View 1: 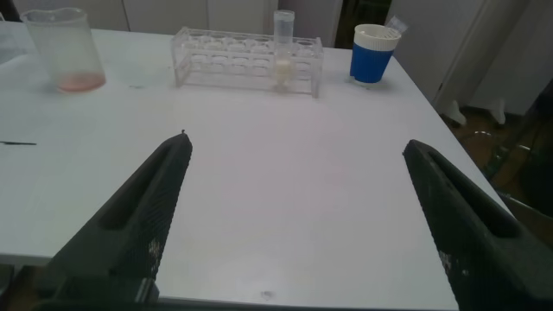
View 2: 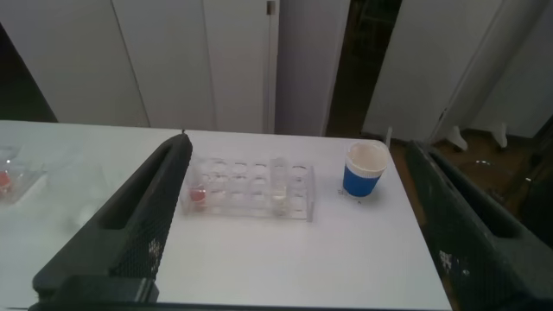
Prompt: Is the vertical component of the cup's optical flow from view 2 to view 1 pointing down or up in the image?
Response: up

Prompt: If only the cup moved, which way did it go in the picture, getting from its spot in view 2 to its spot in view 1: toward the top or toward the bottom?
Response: toward the top

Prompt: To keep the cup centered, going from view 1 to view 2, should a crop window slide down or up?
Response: down

